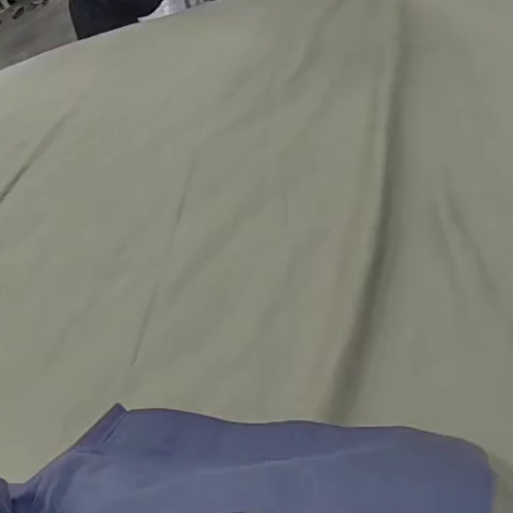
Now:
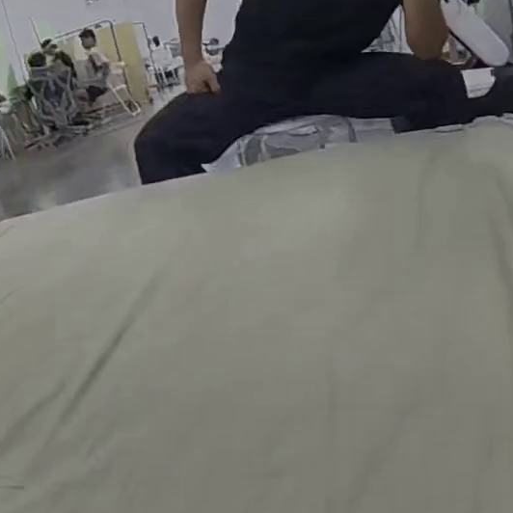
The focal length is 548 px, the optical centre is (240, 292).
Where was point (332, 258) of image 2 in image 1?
[219, 87]
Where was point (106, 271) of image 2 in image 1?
[22, 122]
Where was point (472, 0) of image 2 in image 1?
out of view
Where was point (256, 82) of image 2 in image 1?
out of view
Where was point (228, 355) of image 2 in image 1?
[103, 178]
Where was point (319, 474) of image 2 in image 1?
[152, 268]
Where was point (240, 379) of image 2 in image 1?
[108, 196]
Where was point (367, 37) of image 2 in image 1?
out of view
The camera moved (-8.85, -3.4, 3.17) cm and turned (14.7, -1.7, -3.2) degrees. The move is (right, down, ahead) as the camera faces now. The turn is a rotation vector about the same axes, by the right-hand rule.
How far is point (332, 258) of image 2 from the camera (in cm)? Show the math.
Same point in image 1: (219, 87)
Lens distortion: too large to triangulate
Depth by eye ≈ 54.0 cm
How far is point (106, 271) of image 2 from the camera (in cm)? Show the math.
Same point in image 1: (22, 122)
Lens distortion: too large to triangulate
Depth by eye ≈ 66.3 cm
